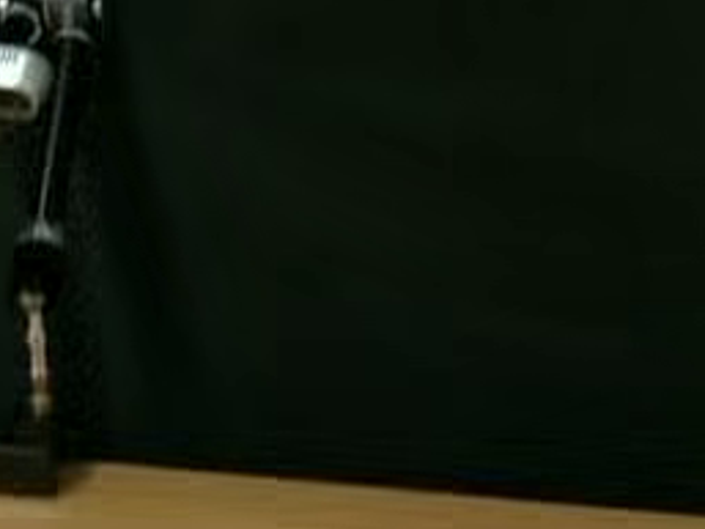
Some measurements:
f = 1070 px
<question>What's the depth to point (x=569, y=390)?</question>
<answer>0.778 meters</answer>
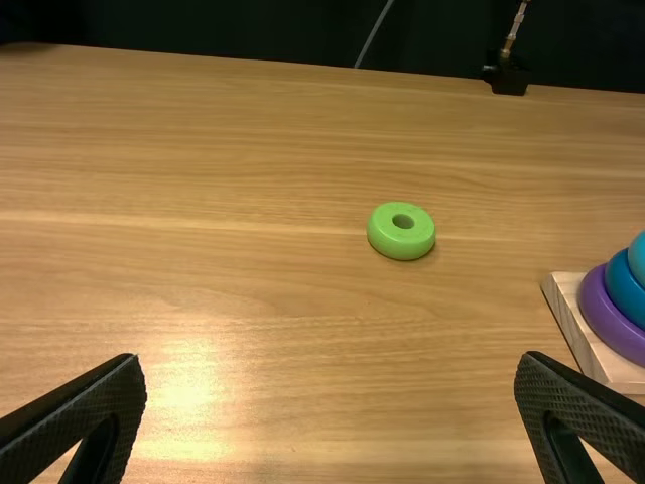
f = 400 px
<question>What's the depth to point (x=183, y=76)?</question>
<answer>0.499 meters</answer>
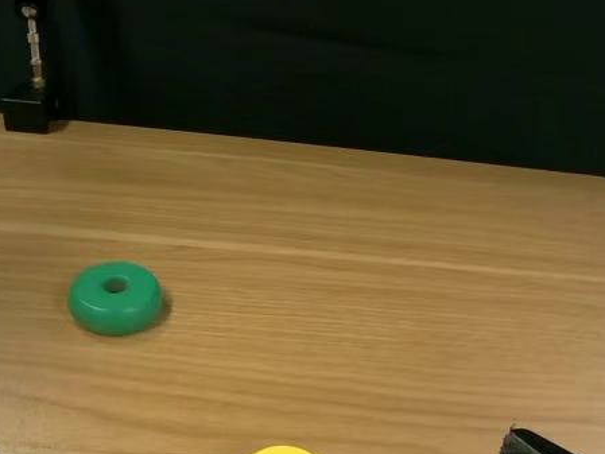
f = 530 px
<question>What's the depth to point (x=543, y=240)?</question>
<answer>0.505 meters</answer>
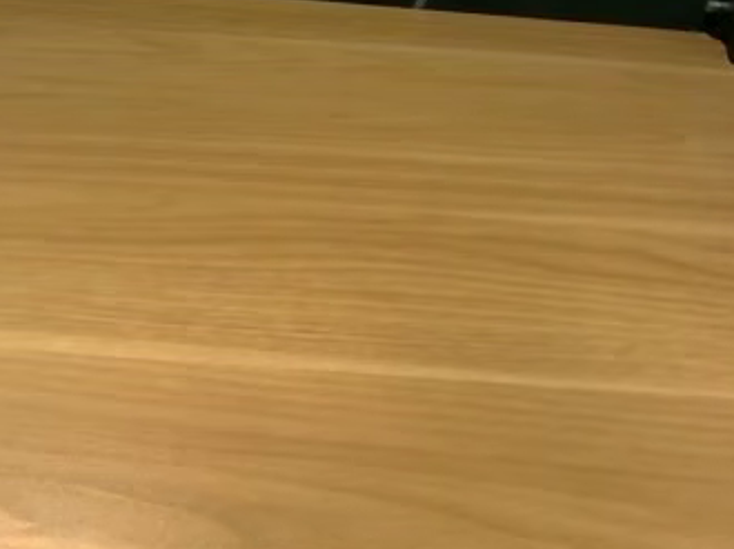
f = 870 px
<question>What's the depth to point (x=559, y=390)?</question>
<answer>0.317 meters</answer>
